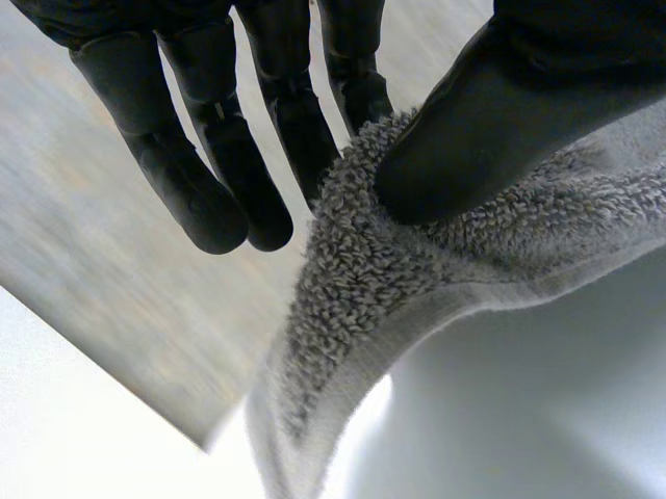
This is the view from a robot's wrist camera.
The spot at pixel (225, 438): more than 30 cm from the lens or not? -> Yes.
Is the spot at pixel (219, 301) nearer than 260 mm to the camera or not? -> No.
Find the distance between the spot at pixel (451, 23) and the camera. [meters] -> ~0.610 m.
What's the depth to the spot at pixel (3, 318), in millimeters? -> ~511 mm.
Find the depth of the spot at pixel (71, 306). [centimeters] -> ~57.3 cm.
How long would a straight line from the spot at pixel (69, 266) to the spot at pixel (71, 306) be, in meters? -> ~0.057 m.
